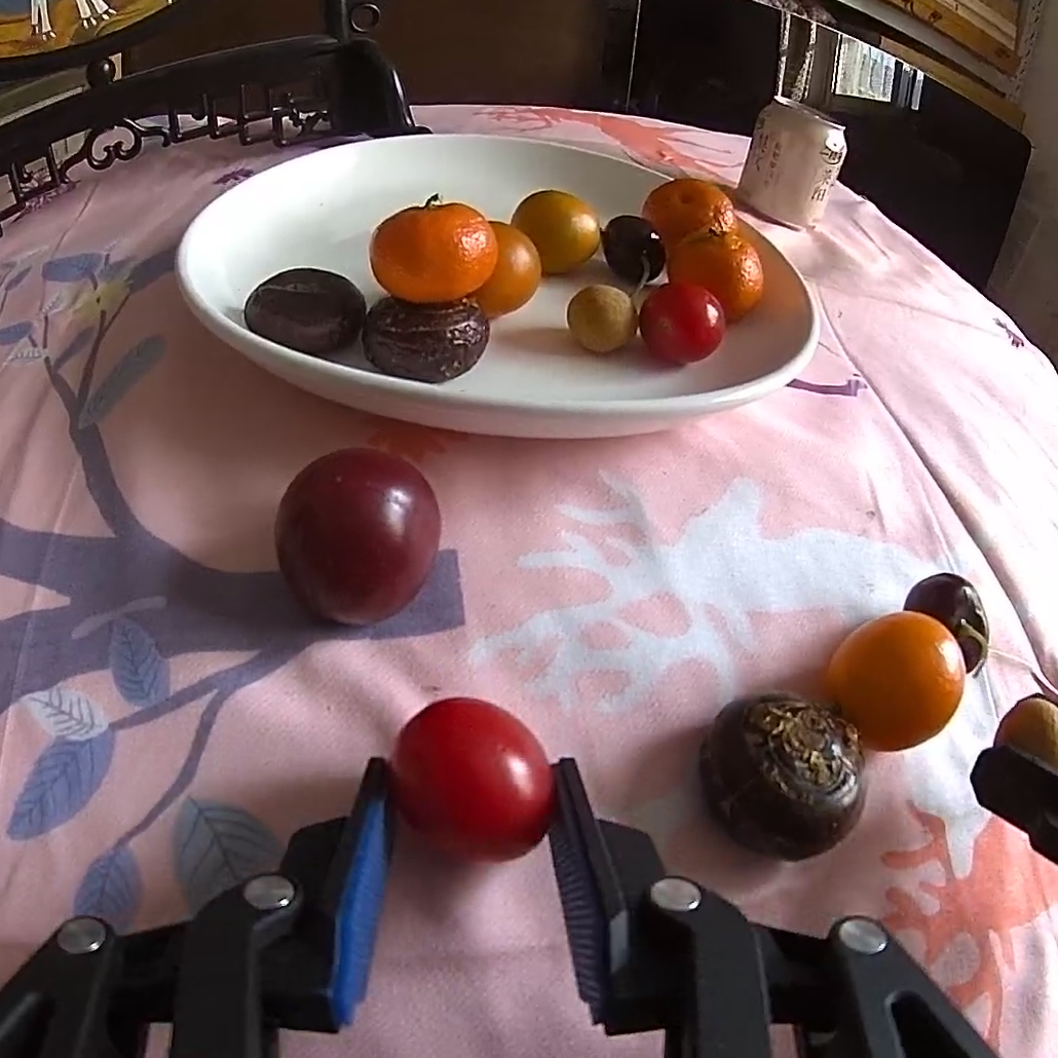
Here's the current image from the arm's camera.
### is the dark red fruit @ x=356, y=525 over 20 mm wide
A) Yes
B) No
A

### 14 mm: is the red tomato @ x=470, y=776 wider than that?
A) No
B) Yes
B

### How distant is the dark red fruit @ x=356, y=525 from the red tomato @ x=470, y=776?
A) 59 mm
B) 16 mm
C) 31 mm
A

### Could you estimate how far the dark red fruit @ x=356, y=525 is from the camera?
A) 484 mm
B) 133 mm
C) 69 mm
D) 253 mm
B

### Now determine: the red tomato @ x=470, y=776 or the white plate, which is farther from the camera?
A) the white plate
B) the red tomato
A

